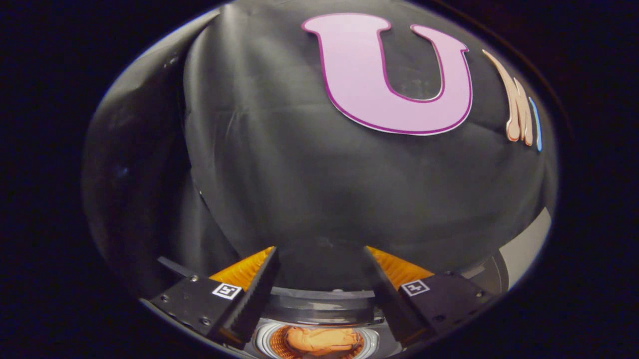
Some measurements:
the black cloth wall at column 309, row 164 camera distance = 31.8 centimetres
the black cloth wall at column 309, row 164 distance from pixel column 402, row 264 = 26.3 centimetres
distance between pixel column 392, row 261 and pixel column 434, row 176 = 26.2 centimetres
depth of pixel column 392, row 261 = 10.6 centimetres
